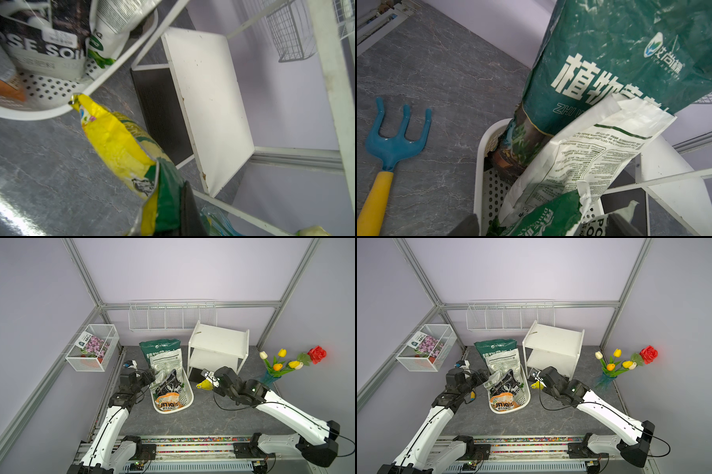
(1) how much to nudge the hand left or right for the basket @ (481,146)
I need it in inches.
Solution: 3.6 inches left
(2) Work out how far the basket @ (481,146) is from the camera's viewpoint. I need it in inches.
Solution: around 9.3 inches
